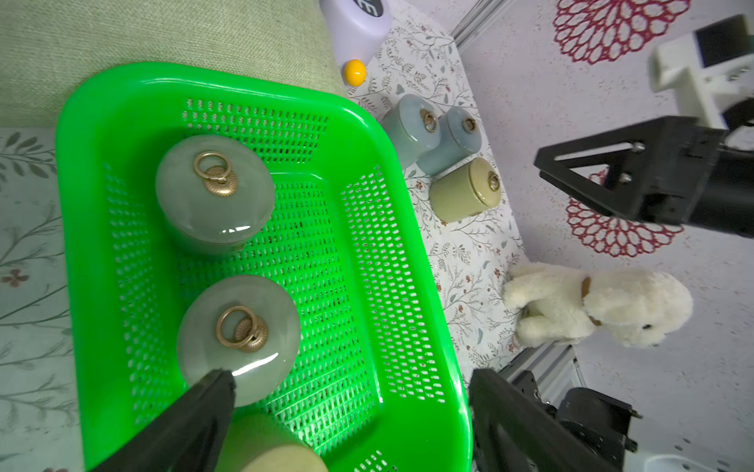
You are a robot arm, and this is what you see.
- Would you agree or disagree that, from the camera's view, the tea canister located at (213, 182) is not on the gripper's right?
= agree
- Compared with the left side of the image, does the right side show more or less of the tea canister?
= less
